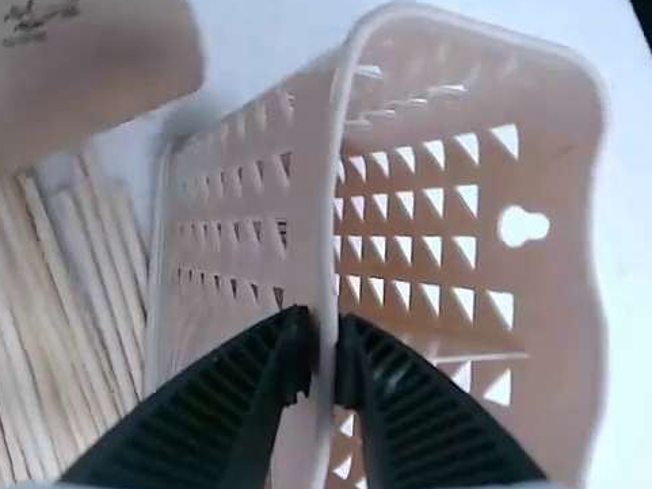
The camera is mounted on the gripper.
1. Is the gap between the camera and the basket at (464,205) smaller than 30 centimetres?
yep
2. How far does the spot at (111,156) lie from the point of view of this shot? Round it. Spell it out.
twenty-six centimetres
3. What's the camera depth reading for the spot at (167,396)? Round it. Spell it out.
ten centimetres
4. How far is the spot at (167,396) away from the basket at (464,205)? Round it. Spell it out.
fourteen centimetres
5. From the camera, how far is the spot at (102,175)? Round it. Spell it out.
twenty-six centimetres
